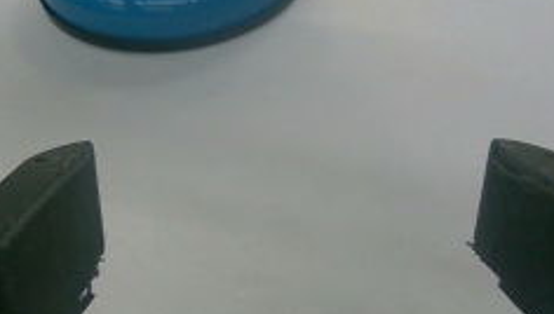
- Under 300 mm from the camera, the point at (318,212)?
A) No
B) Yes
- B)
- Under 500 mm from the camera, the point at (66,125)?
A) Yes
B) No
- A)
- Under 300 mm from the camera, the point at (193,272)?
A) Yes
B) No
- A)
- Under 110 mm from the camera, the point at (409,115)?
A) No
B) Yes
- A)
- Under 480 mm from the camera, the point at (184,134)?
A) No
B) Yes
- B)
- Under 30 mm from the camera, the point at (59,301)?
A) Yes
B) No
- B)
